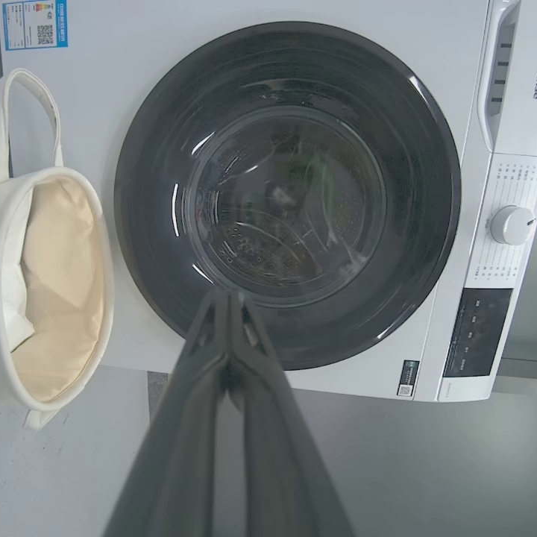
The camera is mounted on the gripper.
Q1. To centre the knob at (x=513, y=221) in the next shot, should the wrist yaw right or left?
A1. right

Q2. Is it false that the knob at (x=513, y=221) sits right of the photo's centre?
A2. no

